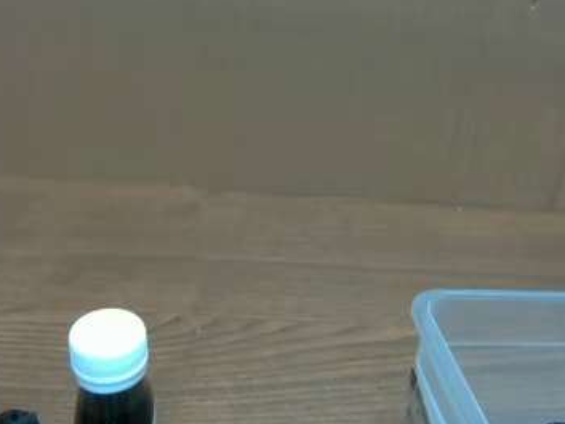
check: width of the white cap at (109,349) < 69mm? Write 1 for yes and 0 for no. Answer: 1
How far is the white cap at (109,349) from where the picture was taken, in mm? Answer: 196mm
